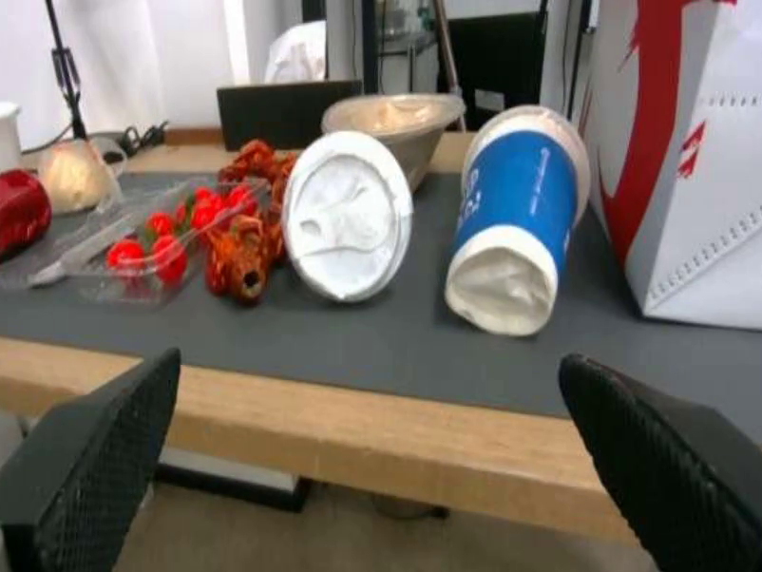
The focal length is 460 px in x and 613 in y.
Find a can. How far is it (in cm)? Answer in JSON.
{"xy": [524, 181], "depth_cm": 28.6}
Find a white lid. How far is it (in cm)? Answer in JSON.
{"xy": [347, 205], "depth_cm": 30.7}
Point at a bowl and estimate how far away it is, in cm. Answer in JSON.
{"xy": [382, 115], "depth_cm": 59.4}
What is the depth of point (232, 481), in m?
1.326
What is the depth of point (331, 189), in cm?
30.7
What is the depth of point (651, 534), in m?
0.089
